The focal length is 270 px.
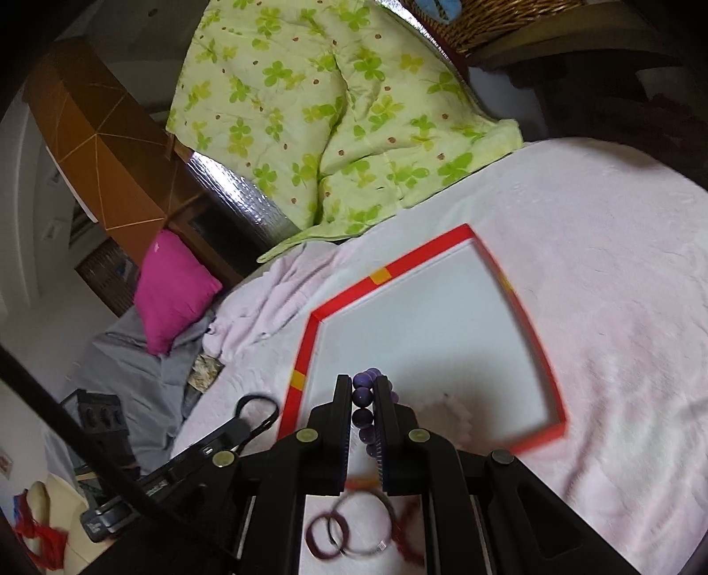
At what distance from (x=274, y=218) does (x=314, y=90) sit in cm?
52.2

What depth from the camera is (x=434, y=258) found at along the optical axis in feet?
1.117

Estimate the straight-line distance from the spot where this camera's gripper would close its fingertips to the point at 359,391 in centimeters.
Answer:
1.1

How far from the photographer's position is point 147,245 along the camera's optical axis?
33.21 inches

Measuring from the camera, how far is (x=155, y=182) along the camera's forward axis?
755mm

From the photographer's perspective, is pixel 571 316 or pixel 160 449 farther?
pixel 160 449

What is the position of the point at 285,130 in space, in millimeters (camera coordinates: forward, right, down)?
(688, -229, -564)

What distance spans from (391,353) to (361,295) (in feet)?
0.425

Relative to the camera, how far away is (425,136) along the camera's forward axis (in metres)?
0.593

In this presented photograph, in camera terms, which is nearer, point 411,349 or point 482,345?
point 482,345

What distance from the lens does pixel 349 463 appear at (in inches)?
8.77

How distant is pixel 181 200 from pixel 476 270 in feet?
3.542

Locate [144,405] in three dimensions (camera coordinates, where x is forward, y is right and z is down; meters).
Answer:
(0.609, -0.663, 0.289)

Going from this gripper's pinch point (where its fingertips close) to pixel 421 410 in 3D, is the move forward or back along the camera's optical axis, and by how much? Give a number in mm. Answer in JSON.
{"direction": "forward", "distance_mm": 85}

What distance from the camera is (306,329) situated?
393 mm

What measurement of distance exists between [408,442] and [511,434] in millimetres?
132

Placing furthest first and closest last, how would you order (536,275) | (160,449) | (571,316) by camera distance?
(160,449)
(536,275)
(571,316)

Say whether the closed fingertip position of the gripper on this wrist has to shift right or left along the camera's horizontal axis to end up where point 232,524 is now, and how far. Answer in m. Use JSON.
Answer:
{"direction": "left", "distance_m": 0.031}

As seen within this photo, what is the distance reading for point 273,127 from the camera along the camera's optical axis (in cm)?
69.1

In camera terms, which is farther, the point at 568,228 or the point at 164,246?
the point at 164,246

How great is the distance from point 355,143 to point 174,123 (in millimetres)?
772

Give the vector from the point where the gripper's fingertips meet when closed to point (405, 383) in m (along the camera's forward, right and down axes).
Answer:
(0.117, 0.043, 0.030)

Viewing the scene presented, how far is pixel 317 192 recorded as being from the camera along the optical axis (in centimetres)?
81.1

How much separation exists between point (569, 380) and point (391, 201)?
55.3 cm

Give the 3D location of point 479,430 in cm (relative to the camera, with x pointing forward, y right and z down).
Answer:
(17.2, 8.8, 8.7)

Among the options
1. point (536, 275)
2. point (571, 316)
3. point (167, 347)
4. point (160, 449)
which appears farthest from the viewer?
point (167, 347)

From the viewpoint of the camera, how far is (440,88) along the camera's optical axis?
55.0 cm
